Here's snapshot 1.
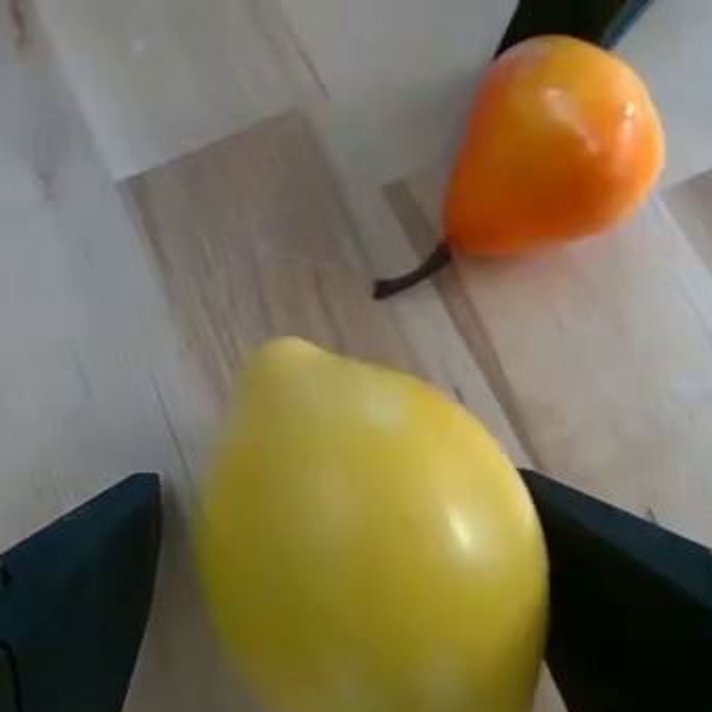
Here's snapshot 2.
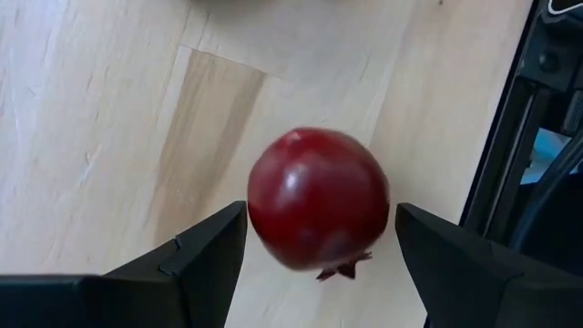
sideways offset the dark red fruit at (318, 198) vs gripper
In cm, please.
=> 0.2 cm left
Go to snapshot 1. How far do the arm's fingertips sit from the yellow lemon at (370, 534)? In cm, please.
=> 3.3 cm
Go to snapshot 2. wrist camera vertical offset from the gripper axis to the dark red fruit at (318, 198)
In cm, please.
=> 1.4 cm up
